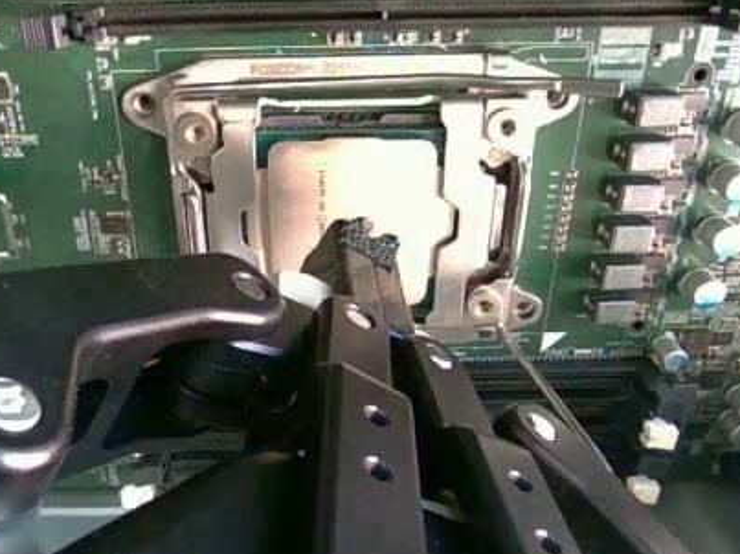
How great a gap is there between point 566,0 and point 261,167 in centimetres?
7.4

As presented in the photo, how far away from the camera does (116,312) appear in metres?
0.089

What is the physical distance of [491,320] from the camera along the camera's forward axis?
7.62 inches

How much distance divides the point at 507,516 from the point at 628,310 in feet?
0.391

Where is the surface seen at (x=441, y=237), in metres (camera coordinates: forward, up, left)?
(0.177, 0.009, -0.017)

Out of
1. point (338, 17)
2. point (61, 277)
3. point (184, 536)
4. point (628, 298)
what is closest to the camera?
point (184, 536)

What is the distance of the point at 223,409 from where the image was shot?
10.8 centimetres

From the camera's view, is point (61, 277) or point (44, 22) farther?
point (44, 22)

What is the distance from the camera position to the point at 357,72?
163mm

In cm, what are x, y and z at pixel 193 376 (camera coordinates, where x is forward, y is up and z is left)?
(10.5, -1.5, 2.6)

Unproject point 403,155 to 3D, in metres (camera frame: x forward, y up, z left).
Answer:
(0.166, 0.027, -0.007)

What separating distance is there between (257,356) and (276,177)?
6.8 cm

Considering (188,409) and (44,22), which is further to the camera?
(44,22)

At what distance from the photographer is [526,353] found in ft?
0.670

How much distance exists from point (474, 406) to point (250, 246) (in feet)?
0.258

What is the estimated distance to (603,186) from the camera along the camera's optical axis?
18.3 cm

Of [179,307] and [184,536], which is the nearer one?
[184,536]

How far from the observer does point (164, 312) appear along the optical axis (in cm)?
9.5

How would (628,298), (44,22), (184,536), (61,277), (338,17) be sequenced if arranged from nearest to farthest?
(184,536) < (61,277) < (44,22) < (338,17) < (628,298)

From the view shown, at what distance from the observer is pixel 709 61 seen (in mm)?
172

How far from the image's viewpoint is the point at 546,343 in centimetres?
20.4

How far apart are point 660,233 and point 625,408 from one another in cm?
5.1
